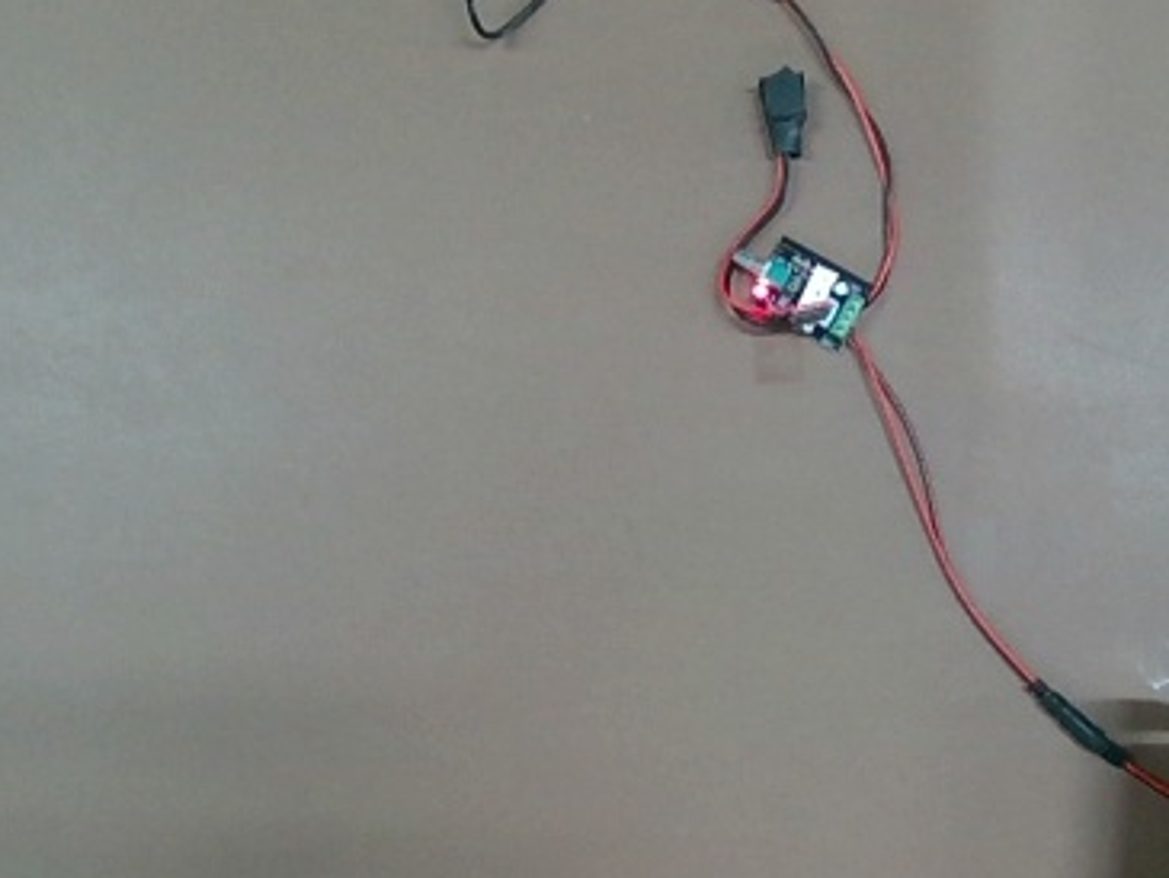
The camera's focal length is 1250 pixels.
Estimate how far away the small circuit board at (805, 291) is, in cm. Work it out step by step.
Real size ≈ 4.9 cm
Endpoints: (761, 269), (856, 316)
Apparent size = √((856 − 761)² + (316 − 269)²) = 106 px
Depth = focal length × real size ÷ apparent size = 1250 × 4.9 ÷ 106 = 57.8 cm
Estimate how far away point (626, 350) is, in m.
0.589
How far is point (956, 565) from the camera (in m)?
0.600
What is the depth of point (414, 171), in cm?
57.9
